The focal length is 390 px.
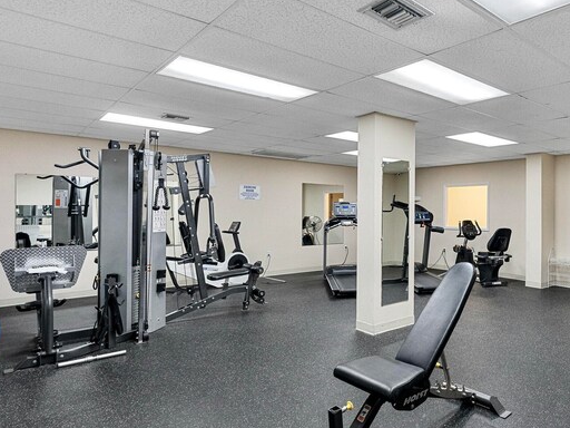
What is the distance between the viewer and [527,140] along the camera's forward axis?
543cm

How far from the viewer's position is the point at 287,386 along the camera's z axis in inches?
114

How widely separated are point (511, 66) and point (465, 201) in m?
6.74

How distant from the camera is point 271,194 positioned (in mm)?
7952

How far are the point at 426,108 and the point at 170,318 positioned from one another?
360 cm

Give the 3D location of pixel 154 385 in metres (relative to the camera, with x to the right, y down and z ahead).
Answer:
(-0.97, 1.28, 2.98)

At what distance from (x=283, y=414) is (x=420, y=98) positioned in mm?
2854

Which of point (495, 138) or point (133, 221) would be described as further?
point (495, 138)

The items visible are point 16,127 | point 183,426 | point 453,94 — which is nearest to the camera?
point 183,426

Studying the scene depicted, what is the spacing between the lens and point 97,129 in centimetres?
528

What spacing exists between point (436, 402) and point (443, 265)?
263 inches

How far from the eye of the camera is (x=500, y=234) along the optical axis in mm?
6963

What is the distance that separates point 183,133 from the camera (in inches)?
217

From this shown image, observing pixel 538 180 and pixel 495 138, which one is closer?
pixel 495 138

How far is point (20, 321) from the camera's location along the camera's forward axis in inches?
187

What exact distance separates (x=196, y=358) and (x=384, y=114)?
3.03m

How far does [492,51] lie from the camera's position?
2504mm

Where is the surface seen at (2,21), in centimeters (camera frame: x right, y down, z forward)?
(-158, -108, 234)

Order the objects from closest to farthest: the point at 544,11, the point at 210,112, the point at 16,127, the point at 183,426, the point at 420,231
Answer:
the point at 544,11
the point at 183,426
the point at 210,112
the point at 16,127
the point at 420,231

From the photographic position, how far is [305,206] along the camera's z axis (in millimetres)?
8753

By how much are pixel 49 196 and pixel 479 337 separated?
19.0 feet

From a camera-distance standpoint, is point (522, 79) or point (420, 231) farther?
point (420, 231)

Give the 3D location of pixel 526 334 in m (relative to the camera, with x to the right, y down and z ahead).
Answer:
(2.60, 1.30, 4.02)
